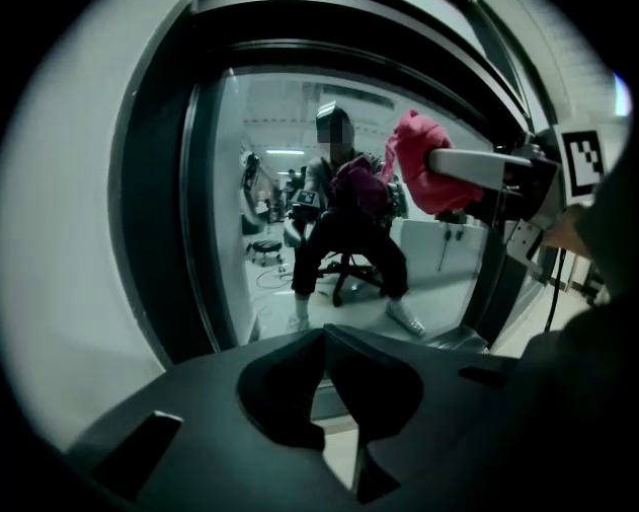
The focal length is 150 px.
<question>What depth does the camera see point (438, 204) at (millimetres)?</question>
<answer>146 millimetres</answer>
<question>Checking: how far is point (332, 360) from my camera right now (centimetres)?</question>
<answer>9.1 centimetres</answer>
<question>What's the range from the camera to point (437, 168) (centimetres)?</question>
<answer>12.4 centimetres</answer>
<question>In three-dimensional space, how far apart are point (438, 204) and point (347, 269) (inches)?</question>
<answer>39.8 inches</answer>
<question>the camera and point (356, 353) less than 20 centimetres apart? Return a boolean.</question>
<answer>true</answer>
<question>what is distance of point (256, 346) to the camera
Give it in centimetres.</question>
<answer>6.9 centimetres</answer>
